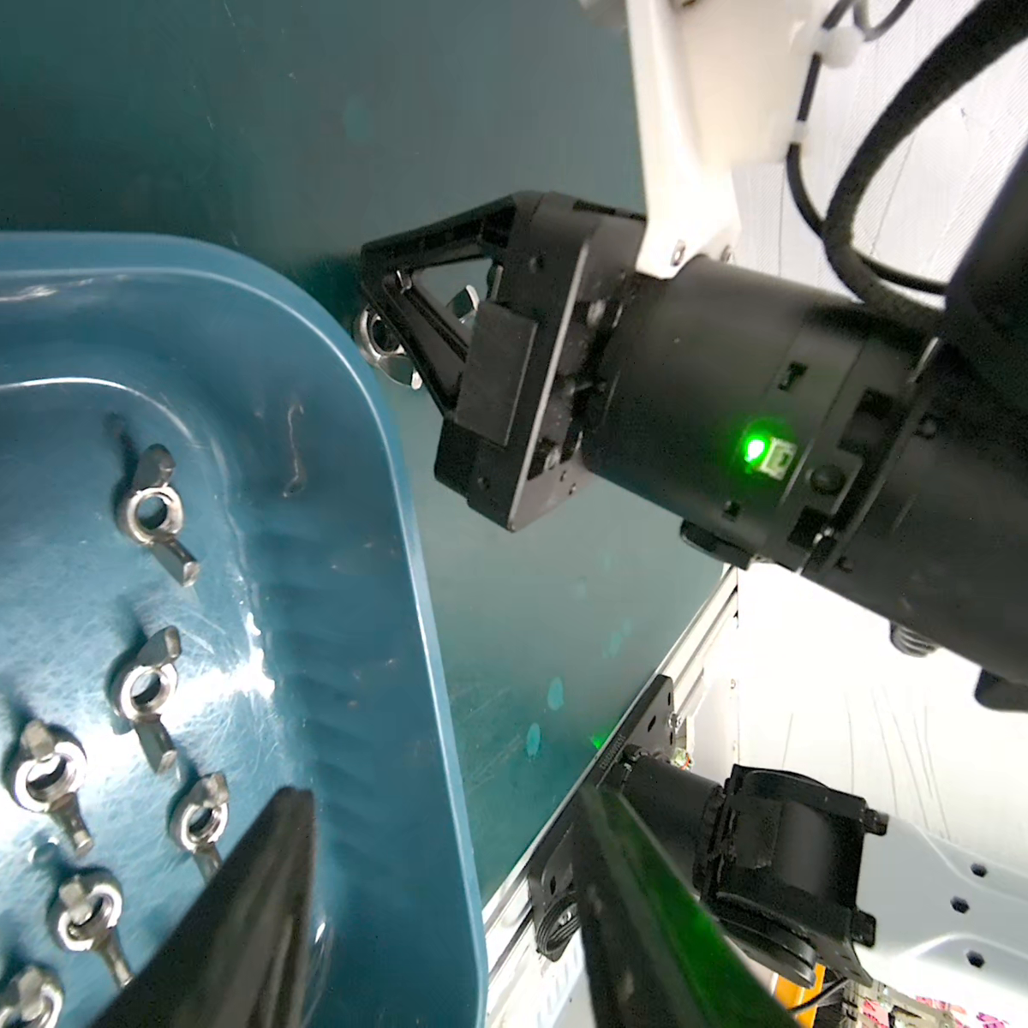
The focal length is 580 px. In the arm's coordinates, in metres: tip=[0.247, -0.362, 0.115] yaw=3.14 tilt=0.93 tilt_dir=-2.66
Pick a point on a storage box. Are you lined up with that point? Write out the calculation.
Storage box: at (365, 534)
Going straight down, the gripper lands at: (178, 677)
Gap right in the picture ≈ 0.027 m
Gap up in the picture ≈ 0.038 m
Picture right, in the arm's axes = (cos(yaw), sin(yaw)) = (cos(3.14), sin(3.14)) = (-1.000, 0.002)
Picture up, in the arm's axes = (-sin(yaw), cos(yaw)) = (-0.002, -1.000)
Move = gap right × picture right + gap up × picture up = 0.027 × (-1.000, 0.002) + 0.038 × (-0.002, -1.000) = (-0.027, -0.038) m
Goal = tip + move = (0.247, -0.362) + (-0.027, -0.038) = (0.220, -0.400) m
Distance to move = √((-0.027)² + (-0.038)²) = 0.047 m
Lined up (within 0.02 m)? 0.047 ≥ 0.02, so no
